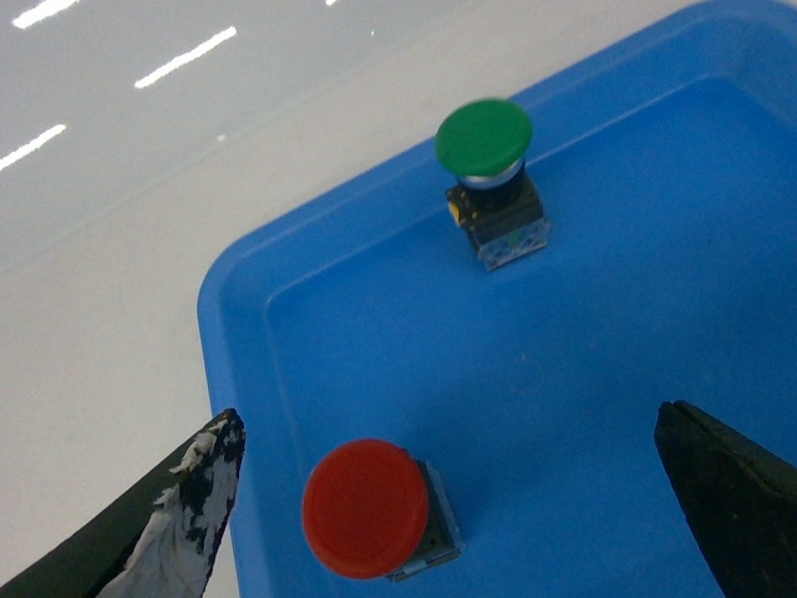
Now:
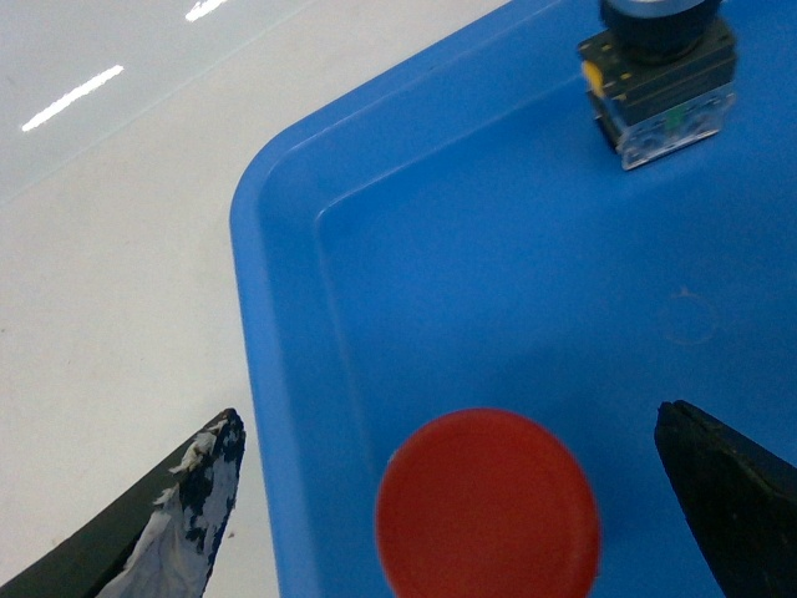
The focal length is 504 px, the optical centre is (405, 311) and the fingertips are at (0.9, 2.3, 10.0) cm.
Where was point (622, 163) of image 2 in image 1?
[484, 266]
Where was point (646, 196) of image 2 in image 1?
[502, 287]
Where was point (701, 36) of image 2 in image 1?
[518, 192]
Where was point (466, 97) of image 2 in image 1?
[374, 216]
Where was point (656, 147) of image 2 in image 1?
[506, 255]
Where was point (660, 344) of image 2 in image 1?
[510, 393]
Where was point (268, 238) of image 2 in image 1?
[228, 319]
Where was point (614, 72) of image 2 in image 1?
[466, 212]
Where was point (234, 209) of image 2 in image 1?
[201, 297]
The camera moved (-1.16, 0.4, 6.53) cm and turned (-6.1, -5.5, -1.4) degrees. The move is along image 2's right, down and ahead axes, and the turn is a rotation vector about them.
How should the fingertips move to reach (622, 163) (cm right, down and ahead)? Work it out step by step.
Same point in image 1: (484, 266)
Lens distortion: small
Corrected for the turn = (484, 266) rotated by (6.1, 5.5, 1.4) degrees = (538, 212)
Parallax in x = 538 - 622 = -84 px
Pixels from centre = 538 - 405 = 133 px
Depth = (focal length * move right - pixels from centre * move ahead) / parallax = (504 * (-1.16) - 133 * 6.53) / (-84) = (-584.64 - 868.49) / (-84) = -1453.13 / (-84) = 17.3 cm
Right of the camera = (x - centre x) * depth / focal length = (622 - 405) * 17.3 / 504 = 7.4 cm
Down from the camera = (y - centre y) * depth / focal length = (163 - 311) * 17.3 / 504 = -5.1 cm
Offset = (right, down, depth) - fingertips = (7.4, -5.1, 17.3) - (0.9, 2.3, 10.0) = (6.5, -7.4, 7.3) cm
Between the fingers? no
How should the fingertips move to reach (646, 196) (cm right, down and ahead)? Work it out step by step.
Same point in image 1: (502, 287)
Lens distortion: small
Corrected for the turn = (502, 287) rotated by (6.1, 5.5, 1.4) degrees = (556, 235)
Parallax in x = 556 - 646 = -90 px
Pixels from centre = 556 - 405 = 151 px
Depth = (focal length * move right - pixels from centre * move ahead) / parallax = (504 * (-1.16) - 151 * 6.53) / (-90) = (-584.64 - 986.03) / (-90) = -1570.67 / (-90) = 17.5 cm
Right of the camera = (x - centre x) * depth / focal length = (646 - 405) * 17.5 / 504 = 8.4 cm
Down from the camera = (y - centre y) * depth / focal length = (196 - 311) * 17.5 / 504 = -4.0 cm
Offset = (right, down, depth) - fingertips = (8.4, -4.0, 17.5) - (0.9, 2.3, 10.0) = (7.5, -6.3, 7.5) cm
Between the fingers? no
